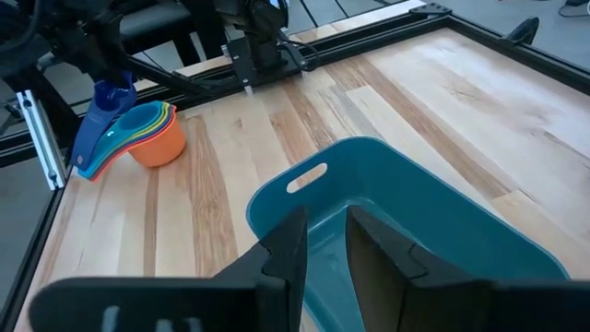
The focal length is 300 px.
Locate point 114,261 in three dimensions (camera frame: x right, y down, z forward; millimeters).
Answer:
(-209, 106, 337)

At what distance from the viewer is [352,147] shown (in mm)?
297

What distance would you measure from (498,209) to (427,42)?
394 mm

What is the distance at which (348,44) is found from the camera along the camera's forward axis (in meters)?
0.585

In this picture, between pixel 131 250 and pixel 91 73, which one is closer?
pixel 131 250

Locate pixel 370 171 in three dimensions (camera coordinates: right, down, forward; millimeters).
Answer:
(72, 3, 306)

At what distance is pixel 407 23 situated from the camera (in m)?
0.629

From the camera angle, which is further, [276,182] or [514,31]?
[514,31]

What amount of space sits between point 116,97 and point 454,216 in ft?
1.443

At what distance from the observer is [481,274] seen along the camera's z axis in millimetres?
241

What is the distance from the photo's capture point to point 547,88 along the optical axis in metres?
0.425

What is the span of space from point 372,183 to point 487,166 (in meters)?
0.148

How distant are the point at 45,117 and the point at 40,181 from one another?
0.103m

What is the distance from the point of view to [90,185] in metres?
0.439

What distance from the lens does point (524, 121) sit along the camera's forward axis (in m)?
0.388

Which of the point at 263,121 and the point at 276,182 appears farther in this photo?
the point at 263,121

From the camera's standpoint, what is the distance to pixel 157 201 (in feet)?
1.292

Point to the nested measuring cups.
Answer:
(138,129)
